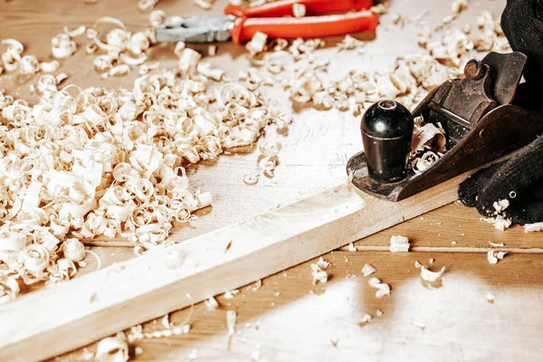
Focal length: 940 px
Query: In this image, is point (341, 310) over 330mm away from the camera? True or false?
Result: true
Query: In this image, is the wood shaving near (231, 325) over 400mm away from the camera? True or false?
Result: true
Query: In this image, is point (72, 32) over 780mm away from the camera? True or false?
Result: true
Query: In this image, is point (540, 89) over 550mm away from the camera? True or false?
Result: true
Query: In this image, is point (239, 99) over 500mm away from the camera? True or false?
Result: true
